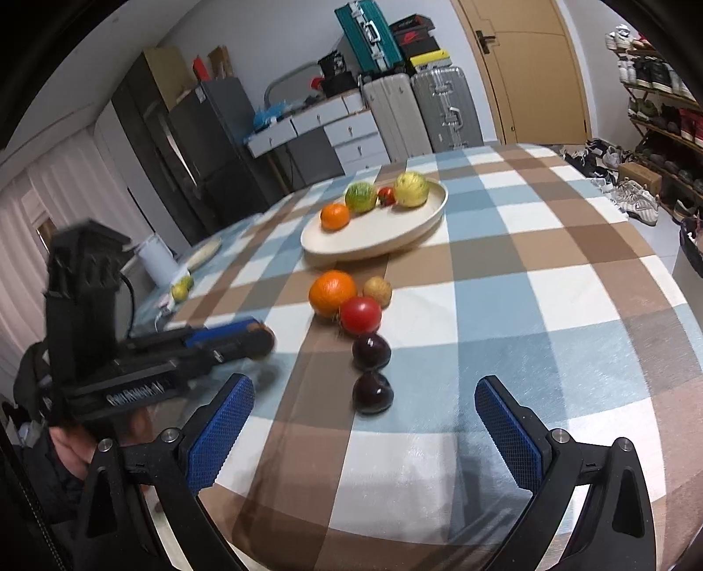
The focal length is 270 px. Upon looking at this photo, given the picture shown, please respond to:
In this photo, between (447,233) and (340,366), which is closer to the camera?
(340,366)

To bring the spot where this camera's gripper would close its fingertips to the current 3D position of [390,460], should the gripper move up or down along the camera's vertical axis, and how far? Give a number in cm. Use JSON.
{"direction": "down", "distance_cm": 5.3}

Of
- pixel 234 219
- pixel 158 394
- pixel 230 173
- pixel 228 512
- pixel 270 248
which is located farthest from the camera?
pixel 234 219

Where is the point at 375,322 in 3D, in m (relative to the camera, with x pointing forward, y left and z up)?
(0.204, -0.008, -0.013)

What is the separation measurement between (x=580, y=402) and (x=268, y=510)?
0.204m

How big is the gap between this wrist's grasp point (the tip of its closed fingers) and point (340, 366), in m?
0.075

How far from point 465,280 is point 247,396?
189 millimetres

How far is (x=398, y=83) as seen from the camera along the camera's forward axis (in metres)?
1.252

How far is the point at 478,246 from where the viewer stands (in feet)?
0.807

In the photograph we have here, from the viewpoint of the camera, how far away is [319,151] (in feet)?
6.851

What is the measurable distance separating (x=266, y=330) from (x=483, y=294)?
0.541 ft

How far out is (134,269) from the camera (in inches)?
38.80

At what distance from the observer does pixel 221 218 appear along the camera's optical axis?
89.53 inches

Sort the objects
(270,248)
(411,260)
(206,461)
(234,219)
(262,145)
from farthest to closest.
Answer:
(234,219), (262,145), (270,248), (411,260), (206,461)

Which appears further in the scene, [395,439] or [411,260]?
[411,260]

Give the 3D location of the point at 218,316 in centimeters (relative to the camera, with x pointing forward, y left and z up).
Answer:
(33.8, 20.3, -1.6)

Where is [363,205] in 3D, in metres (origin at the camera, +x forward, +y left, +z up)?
(0.372, 0.001, 0.142)

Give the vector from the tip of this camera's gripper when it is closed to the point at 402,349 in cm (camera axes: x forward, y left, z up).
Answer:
(6.3, -2.7, 0.4)

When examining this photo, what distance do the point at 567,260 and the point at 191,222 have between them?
3170 millimetres

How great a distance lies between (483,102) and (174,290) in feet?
7.762

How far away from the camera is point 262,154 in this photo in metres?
1.918

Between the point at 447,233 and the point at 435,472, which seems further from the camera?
the point at 447,233

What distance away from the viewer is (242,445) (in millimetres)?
173

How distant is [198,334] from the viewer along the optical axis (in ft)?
0.584

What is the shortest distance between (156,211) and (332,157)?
7.188ft

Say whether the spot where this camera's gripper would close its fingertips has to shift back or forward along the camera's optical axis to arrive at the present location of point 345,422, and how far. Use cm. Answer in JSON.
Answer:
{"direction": "forward", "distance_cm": 3.5}

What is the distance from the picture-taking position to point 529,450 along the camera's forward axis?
0.203 feet
